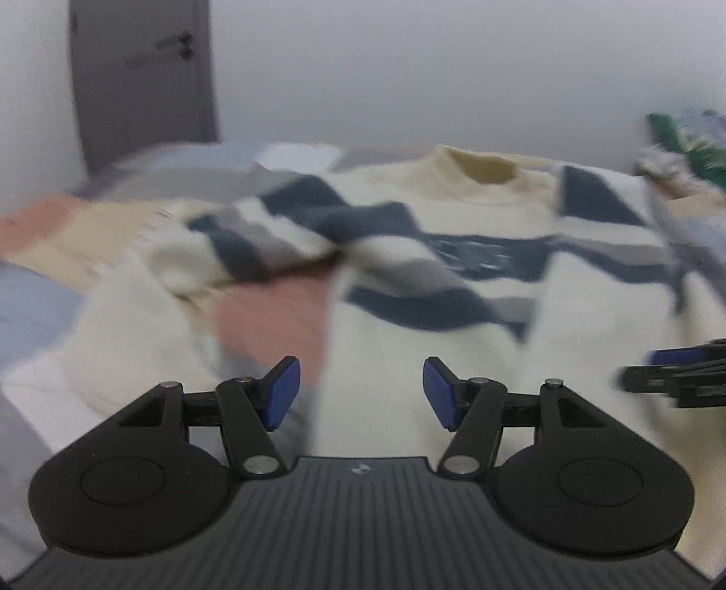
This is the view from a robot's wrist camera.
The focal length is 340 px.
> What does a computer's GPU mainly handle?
Graphics and parallel calculations
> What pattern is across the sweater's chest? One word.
Stripes
> For this image, determine the depth of point (286, 531).
4.4 cm.
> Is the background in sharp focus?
No, it's blurry
> i need the depth for point (503, 57)
It's about 89.5 cm away.
> What's the spatial distance between the plain pale wall at pixel (431, 68) and point (379, 82)?
Best guess: 19.3 cm.
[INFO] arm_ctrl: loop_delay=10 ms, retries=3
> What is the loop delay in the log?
10 ms
> Range to the plain pale wall at pixel (431, 68)?
I'd say 97.6 cm.
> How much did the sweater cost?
I can't tell the sweater's price from a photo.
